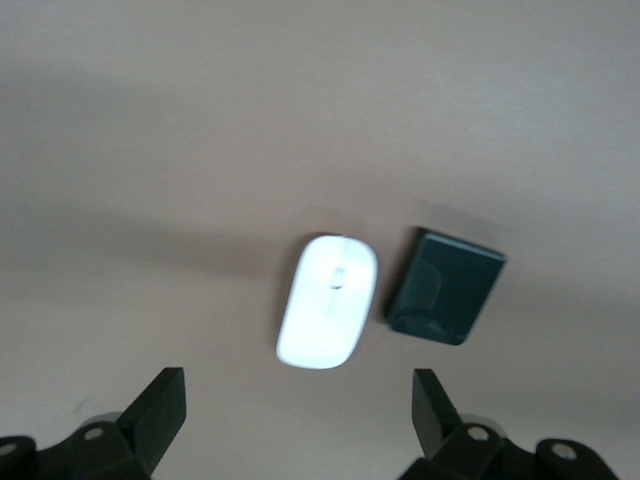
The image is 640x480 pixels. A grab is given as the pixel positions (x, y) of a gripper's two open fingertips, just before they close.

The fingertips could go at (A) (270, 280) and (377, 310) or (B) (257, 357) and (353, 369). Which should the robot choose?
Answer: A

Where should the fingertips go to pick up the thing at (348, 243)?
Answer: [[272, 290], [373, 307]]

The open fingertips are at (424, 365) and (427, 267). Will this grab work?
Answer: No

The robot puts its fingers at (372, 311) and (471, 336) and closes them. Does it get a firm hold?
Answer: Yes

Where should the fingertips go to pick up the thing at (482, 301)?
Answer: [[388, 272], [489, 300]]

